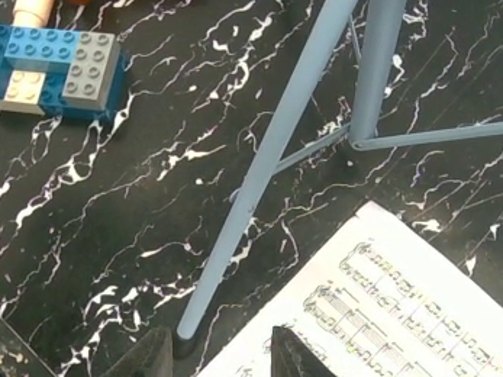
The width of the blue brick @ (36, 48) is 0.035 m.
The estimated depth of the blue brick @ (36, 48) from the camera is 0.493 m.
